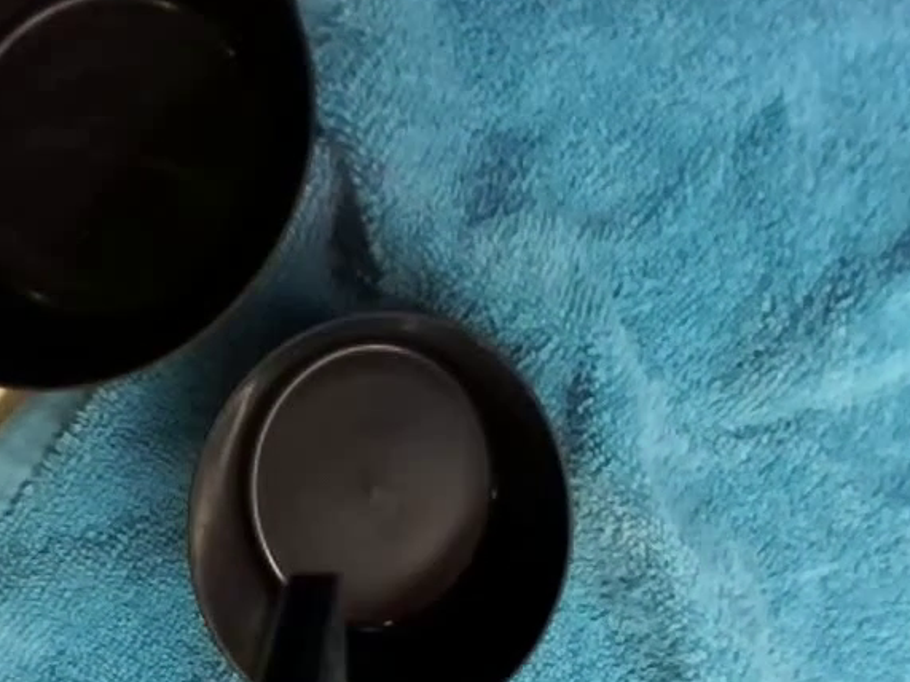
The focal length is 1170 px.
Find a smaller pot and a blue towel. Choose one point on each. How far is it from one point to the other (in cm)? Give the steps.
Smaller pot: at (380, 482), depth ≈ 27.8 cm
Blue towel: at (855, 266), depth ≈ 28.1 cm
Gap in the image plane ≈ 12.5 cm
Depth gap = 28.1 - 27.8 = 0.3 cm
Total distance = sqrt(gap in the image plane^2 + depth gap^2) = sqrt(12.5^2 + 0.3^2) = 12.5 cm
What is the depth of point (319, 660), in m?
0.132
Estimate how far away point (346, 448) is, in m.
0.276
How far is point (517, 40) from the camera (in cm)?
26.1
